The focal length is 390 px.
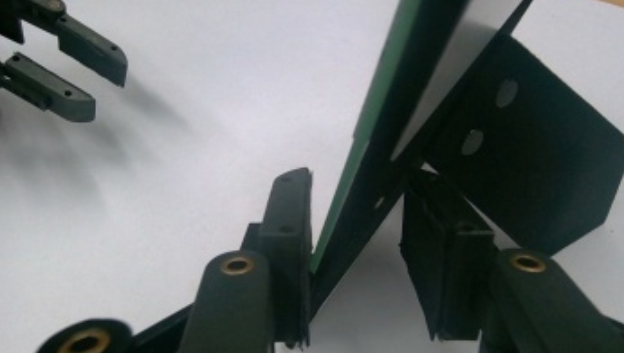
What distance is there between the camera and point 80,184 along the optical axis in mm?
225

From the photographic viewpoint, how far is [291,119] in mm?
255

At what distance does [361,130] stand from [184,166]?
0.616 ft

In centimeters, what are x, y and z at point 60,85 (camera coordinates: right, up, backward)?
(-13.4, 4.9, -21.0)

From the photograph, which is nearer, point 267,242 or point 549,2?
point 267,242

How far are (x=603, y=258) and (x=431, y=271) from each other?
0.147 m

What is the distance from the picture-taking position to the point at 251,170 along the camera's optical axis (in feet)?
0.741

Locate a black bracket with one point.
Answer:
(538,164)

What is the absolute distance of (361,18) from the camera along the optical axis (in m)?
0.343

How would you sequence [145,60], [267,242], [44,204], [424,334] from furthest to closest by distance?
1. [145,60]
2. [44,204]
3. [424,334]
4. [267,242]

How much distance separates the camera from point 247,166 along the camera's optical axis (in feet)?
0.749

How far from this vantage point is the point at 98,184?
0.224 m

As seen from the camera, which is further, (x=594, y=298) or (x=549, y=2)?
(x=549, y=2)

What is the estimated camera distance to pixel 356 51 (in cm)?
30.7

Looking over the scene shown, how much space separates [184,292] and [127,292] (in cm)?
2.7

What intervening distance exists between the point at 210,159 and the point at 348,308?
12.1 centimetres

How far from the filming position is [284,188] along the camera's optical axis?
0.305 ft

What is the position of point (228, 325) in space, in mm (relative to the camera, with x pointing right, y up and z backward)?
(-12, -21, -56)
